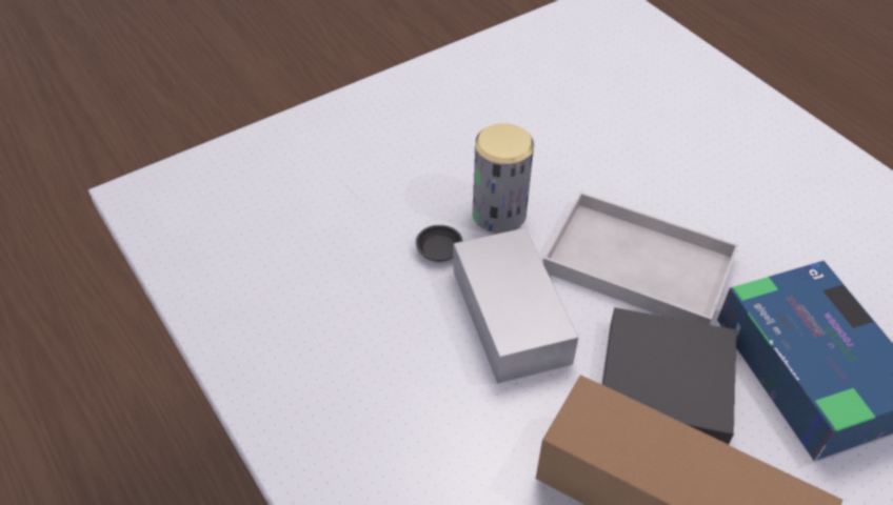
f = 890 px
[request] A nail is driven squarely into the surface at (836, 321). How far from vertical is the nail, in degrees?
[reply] 0
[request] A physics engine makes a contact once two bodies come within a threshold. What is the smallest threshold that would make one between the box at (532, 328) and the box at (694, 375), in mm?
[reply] 32
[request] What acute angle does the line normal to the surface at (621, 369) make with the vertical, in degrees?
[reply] 0
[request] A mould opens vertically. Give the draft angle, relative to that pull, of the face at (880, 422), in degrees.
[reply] 0
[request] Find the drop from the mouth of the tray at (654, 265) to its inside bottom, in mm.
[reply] 21
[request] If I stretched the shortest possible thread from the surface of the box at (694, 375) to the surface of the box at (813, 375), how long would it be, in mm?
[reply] 4
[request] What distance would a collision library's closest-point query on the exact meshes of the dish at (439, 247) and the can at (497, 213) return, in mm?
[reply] 30
